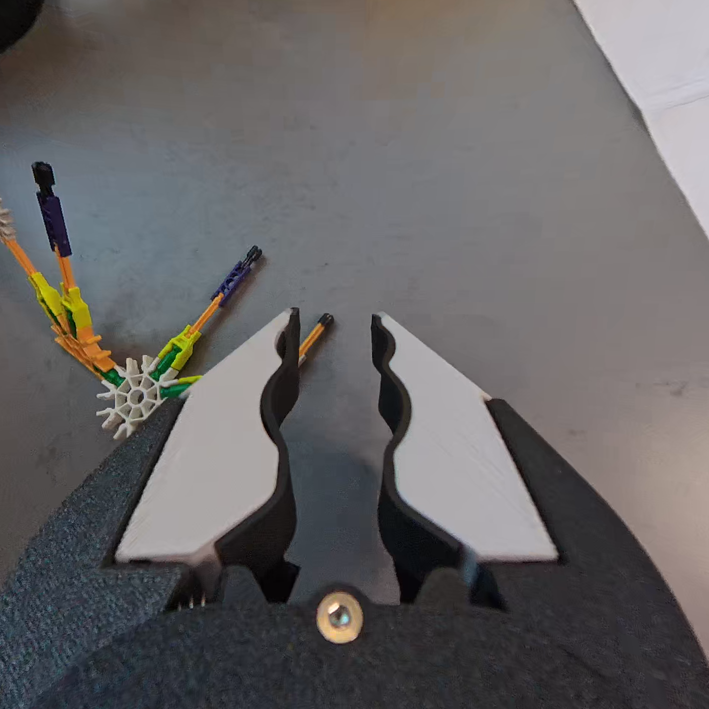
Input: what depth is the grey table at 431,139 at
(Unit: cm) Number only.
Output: 20
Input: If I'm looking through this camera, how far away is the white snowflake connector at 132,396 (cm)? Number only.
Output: 17
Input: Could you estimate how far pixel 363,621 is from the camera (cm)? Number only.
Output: 5
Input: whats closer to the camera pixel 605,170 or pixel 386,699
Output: pixel 386,699
